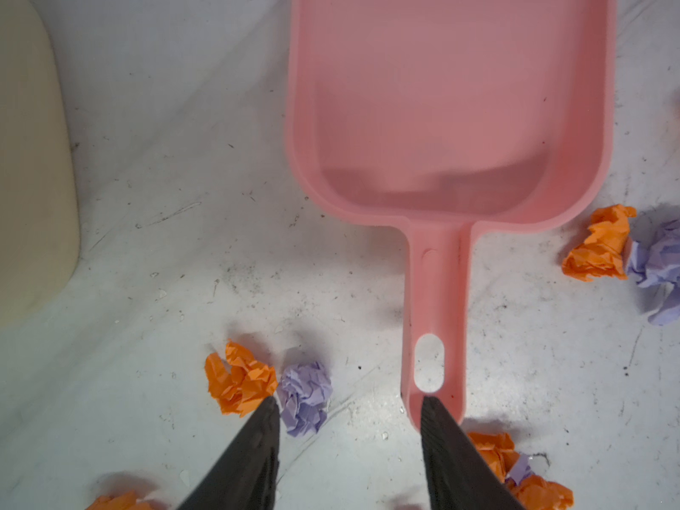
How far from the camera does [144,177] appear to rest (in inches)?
6.39

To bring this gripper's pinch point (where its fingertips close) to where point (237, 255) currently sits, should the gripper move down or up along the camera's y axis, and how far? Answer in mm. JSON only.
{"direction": "up", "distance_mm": 50}

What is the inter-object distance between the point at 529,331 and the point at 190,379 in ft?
0.636

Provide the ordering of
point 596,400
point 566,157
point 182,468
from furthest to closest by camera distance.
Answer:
point 182,468 > point 596,400 > point 566,157

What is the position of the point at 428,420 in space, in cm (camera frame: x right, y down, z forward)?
(2.7, 4.8, 8.8)

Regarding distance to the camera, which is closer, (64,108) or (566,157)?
(566,157)

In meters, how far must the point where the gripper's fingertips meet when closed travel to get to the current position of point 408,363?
0.041

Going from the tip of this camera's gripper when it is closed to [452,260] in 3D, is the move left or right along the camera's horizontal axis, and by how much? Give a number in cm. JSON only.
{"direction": "right", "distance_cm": 4.5}

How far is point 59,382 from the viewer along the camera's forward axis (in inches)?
7.12

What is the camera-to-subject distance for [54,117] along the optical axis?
0.154 m

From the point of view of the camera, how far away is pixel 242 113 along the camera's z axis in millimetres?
154

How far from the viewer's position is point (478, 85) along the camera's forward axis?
142mm

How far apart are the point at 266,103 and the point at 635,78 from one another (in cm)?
18.7

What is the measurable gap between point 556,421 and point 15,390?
320 mm

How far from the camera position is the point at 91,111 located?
161mm

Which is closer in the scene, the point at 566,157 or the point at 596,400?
the point at 566,157

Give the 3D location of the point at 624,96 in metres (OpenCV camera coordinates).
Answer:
(0.143, -0.074, 0.137)

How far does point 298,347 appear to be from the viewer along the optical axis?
166mm

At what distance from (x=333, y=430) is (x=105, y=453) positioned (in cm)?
14.1

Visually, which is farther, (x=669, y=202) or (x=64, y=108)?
(x=64, y=108)

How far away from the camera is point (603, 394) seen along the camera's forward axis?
0.503ft

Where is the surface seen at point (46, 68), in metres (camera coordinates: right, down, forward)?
(-0.148, -0.088, 0.151)

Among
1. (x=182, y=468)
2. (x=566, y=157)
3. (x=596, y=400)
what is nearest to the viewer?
(x=566, y=157)

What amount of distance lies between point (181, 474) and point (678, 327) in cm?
29.3

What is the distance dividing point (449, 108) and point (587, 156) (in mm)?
65

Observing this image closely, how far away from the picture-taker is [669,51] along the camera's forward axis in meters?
0.133

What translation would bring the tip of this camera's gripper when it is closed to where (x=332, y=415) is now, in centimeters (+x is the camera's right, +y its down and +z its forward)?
(-0.8, 3.7, 7.4)
